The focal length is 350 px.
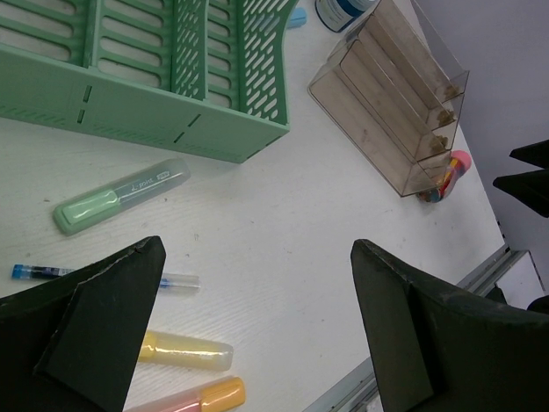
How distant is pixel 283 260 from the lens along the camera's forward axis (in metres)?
0.381

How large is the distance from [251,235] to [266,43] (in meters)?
0.200

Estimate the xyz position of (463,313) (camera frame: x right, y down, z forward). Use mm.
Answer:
(37, 21, 68)

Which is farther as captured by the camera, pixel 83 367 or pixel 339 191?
pixel 339 191

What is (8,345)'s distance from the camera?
0.062 meters

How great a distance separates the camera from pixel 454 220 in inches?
24.43

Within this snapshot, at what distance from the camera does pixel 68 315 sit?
3.17 inches

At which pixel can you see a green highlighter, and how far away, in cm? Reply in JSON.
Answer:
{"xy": [117, 198], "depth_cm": 28.0}

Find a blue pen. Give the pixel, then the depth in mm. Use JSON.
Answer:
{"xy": [46, 272], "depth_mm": 246}

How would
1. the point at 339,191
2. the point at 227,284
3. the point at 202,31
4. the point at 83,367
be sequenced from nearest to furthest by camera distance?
the point at 83,367
the point at 202,31
the point at 227,284
the point at 339,191

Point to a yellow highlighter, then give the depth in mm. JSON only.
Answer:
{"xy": [187, 351], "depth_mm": 285}

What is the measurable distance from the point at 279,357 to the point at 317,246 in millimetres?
133

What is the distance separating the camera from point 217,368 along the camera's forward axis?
30.2 cm

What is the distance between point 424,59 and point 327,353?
0.519m

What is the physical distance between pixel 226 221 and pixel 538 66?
0.704 meters

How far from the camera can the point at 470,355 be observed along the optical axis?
62 mm

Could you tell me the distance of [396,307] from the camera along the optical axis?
3.84 inches

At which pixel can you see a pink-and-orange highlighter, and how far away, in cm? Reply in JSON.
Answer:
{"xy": [205, 397], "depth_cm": 28.4}

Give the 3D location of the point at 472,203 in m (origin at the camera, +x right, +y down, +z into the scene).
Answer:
(0.386, -0.005, 0.676)

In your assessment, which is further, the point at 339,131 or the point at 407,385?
the point at 339,131

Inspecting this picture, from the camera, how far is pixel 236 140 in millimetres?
325
